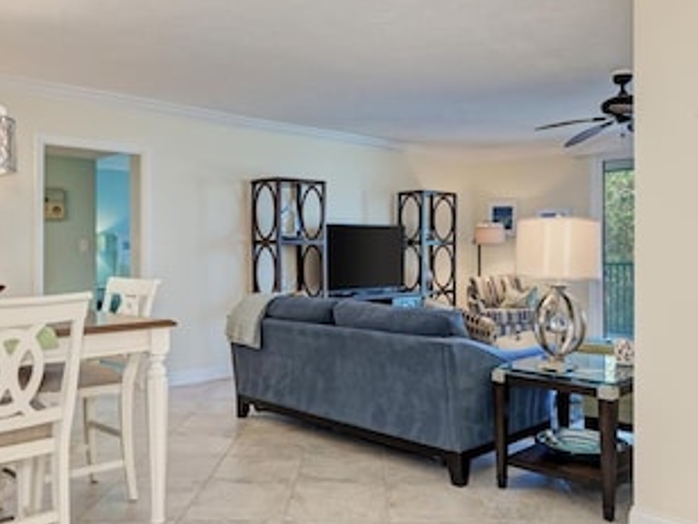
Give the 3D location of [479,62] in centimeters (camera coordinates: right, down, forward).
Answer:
(89, -137, 446)

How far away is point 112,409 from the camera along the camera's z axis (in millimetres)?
5294

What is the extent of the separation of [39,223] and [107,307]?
98cm

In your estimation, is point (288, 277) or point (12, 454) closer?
point (12, 454)

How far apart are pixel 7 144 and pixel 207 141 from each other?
332cm

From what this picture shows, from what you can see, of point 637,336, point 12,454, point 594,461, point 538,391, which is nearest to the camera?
point 12,454

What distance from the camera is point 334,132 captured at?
7.06 meters

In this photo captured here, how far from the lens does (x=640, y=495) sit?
2.72m

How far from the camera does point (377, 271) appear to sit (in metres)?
7.48

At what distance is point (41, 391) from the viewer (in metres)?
3.03

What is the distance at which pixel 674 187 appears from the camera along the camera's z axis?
8.34ft

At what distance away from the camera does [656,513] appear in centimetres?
267

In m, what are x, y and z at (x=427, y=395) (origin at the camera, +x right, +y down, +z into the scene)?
(0.41, 0.69, 3.49)

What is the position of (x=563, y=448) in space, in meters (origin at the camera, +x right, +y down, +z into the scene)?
(1.05, 0.91, 3.28)

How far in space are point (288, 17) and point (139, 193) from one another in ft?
8.70

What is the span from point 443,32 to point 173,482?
289 cm

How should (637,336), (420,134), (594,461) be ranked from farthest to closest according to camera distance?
(420,134), (594,461), (637,336)

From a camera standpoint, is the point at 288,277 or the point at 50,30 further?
the point at 288,277

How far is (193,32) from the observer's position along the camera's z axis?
3748 mm

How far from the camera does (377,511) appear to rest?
307cm

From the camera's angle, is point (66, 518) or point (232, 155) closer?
point (66, 518)

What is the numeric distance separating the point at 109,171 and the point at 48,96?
392 centimetres

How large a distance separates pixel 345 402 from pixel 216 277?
8.47 feet
